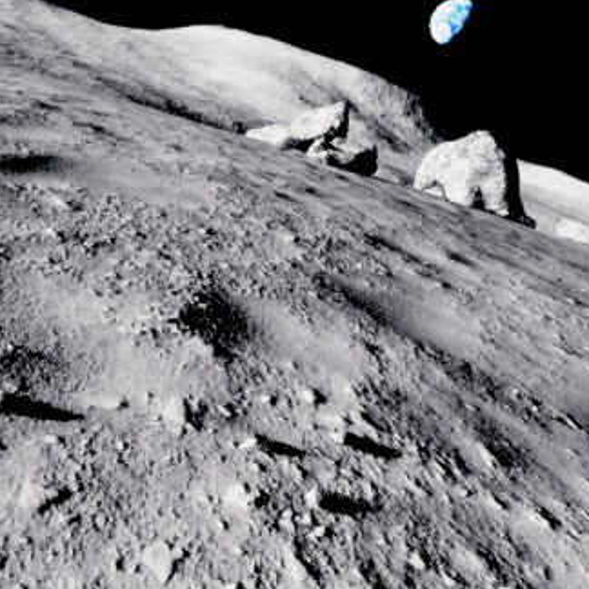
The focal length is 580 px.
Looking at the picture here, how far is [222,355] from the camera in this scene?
228cm

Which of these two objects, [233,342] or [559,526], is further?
[233,342]

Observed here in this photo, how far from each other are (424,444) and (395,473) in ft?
0.89

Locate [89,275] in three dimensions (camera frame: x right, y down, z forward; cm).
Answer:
(-85, -11, 259)

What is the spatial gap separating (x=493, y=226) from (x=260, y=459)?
1310 cm

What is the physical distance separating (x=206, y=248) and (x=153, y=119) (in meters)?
9.83

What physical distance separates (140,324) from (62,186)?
6.21 feet

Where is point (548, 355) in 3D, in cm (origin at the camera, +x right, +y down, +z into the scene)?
(164, 37, 373)

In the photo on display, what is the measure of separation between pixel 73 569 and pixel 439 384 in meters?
1.78

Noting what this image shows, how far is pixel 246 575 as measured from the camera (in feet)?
4.51

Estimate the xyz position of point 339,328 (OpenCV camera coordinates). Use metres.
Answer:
(0.23, 0.14, 2.96)

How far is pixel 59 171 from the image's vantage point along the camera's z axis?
4.14 metres

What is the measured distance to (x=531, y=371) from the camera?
330 centimetres

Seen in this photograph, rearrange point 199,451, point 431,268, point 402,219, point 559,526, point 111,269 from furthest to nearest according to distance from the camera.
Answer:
point 402,219 > point 431,268 > point 111,269 > point 559,526 > point 199,451

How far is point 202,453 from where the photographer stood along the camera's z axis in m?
1.70

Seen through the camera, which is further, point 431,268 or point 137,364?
point 431,268

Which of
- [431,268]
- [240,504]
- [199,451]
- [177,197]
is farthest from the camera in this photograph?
[431,268]

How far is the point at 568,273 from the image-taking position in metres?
8.07

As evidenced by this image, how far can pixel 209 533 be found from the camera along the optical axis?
4.75ft

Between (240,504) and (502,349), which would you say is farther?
(502,349)

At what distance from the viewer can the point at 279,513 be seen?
1.58 metres

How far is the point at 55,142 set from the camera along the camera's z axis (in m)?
5.30

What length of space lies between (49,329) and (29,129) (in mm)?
4239
